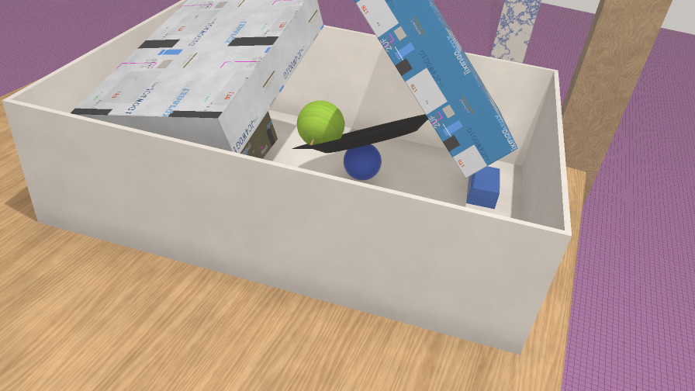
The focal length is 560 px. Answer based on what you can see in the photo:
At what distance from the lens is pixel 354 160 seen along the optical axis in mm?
810

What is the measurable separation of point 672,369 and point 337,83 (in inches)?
59.28

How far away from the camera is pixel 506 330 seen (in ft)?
1.960

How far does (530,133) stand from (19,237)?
0.730 metres

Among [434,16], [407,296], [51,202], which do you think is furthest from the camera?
[51,202]

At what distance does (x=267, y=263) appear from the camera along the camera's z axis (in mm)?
638

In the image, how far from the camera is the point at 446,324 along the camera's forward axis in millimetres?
616

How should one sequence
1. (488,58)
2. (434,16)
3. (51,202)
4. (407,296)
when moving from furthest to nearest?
(488,58) > (51,202) > (407,296) > (434,16)

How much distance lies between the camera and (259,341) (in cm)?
59.3

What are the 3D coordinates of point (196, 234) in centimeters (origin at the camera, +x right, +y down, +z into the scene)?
(-17.2, 4.5, 64.3)

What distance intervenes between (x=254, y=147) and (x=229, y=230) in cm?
21.0

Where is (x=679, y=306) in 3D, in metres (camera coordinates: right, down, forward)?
(1.170, 0.390, 1.987)

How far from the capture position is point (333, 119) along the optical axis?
0.709 meters

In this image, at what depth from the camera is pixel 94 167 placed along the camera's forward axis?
0.626 m

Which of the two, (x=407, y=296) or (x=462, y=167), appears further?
(x=407, y=296)

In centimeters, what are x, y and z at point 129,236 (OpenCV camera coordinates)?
(-26.2, 4.9, 67.5)

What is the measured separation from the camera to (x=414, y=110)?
91.9cm

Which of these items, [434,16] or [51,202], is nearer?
[434,16]

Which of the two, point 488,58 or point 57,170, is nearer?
point 57,170

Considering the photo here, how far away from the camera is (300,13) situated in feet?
2.377

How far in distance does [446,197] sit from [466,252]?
0.283 metres

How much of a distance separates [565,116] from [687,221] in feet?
3.295

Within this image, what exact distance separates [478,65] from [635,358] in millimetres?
1368
